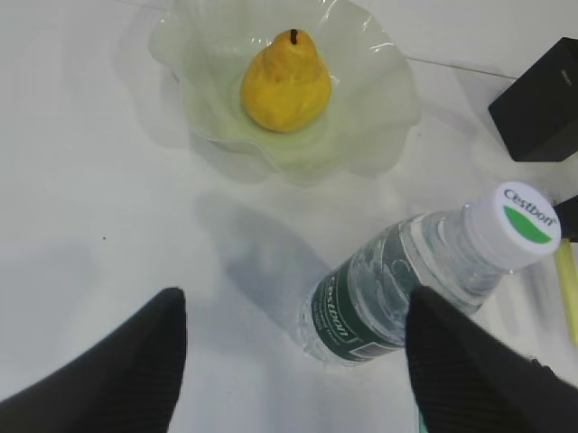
Please report the distance between the lens and the spot at 343,281.
a: 15.4 inches b: 9.7 inches
=> b
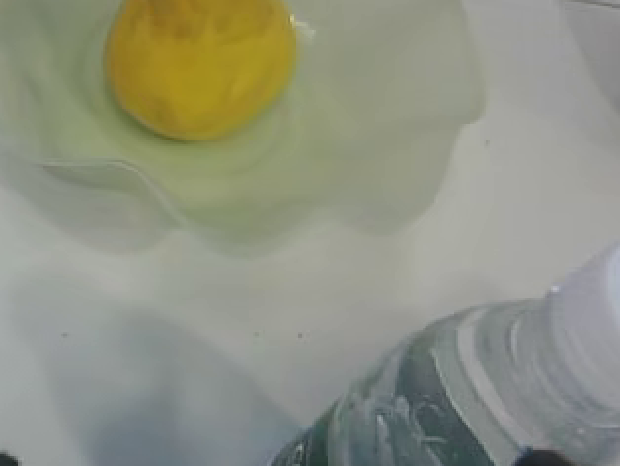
Please report the distance between the lens and the spot at 72,42.
a: 15.7 inches b: 9.9 inches
=> a
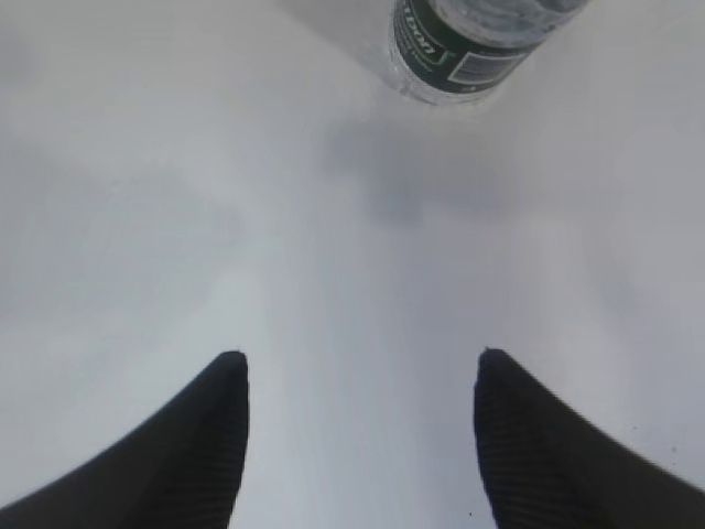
Please report the distance between the lens and the spot at 212,292.
a: 6.4 inches b: 9.8 inches
=> b
